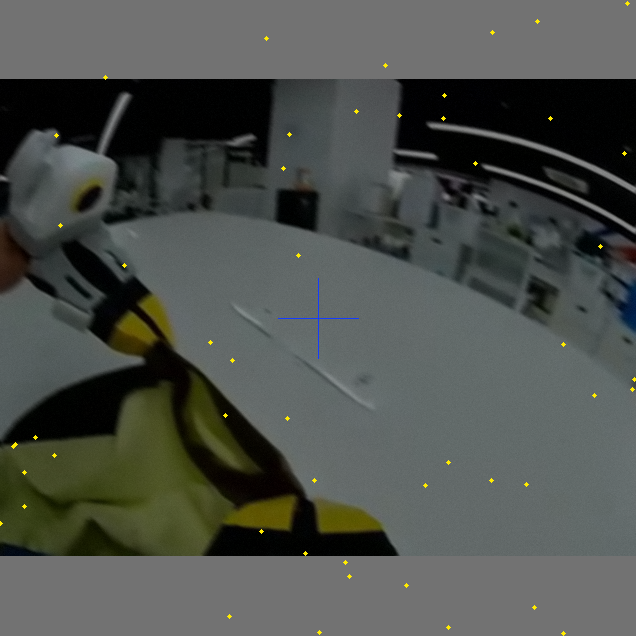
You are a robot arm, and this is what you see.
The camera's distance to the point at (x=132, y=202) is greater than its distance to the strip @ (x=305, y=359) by 399.1cm.
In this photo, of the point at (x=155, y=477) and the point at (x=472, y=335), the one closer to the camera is the point at (x=155, y=477).
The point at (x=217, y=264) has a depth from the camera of 66.5cm.
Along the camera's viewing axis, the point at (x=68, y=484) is 11.6cm out.
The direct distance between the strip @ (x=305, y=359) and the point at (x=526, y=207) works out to 647.8cm.
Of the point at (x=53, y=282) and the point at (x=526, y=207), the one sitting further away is the point at (x=526, y=207).
